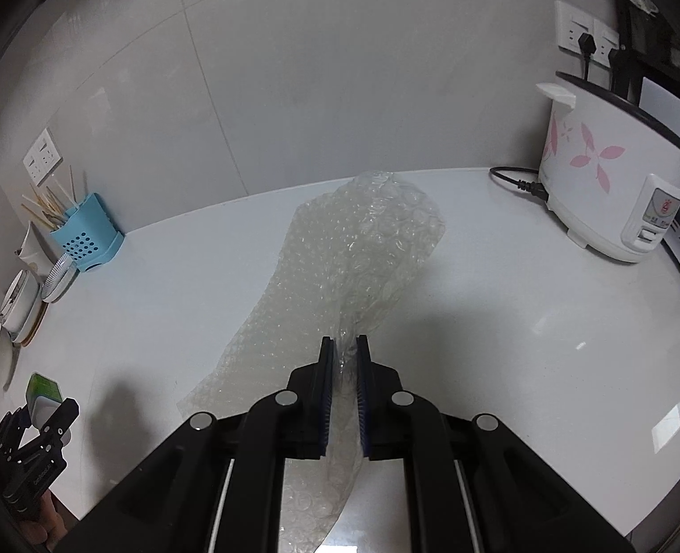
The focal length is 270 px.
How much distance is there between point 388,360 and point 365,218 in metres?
0.120

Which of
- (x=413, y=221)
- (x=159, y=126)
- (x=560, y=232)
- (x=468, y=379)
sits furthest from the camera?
(x=159, y=126)

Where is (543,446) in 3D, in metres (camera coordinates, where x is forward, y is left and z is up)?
(0.141, -0.160, -0.135)

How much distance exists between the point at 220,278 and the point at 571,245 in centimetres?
45.0

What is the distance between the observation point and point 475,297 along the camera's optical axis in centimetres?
24.3

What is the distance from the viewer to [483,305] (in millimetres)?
235

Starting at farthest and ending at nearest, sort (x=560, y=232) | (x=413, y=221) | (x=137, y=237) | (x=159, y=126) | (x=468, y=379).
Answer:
1. (x=137, y=237)
2. (x=159, y=126)
3. (x=560, y=232)
4. (x=468, y=379)
5. (x=413, y=221)

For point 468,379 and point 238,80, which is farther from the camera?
point 238,80

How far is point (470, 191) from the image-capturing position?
34.9 cm

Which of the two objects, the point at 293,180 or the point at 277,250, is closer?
the point at 277,250

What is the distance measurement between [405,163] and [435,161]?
0.049 meters

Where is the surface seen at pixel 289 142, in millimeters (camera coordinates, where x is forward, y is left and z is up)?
(361, 74, 194)

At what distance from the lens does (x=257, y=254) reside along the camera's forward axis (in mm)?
331

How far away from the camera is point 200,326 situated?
0.274 m

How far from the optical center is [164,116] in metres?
0.300

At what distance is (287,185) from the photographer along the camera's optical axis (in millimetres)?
417

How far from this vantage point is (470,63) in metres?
0.256

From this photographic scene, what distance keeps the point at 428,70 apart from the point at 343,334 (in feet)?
1.145

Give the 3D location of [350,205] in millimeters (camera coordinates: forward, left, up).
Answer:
(182, -7, 48)

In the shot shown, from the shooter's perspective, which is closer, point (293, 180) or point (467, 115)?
point (467, 115)

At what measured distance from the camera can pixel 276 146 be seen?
0.364 m

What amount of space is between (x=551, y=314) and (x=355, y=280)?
21.3cm

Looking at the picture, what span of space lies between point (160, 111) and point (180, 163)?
0.099 meters
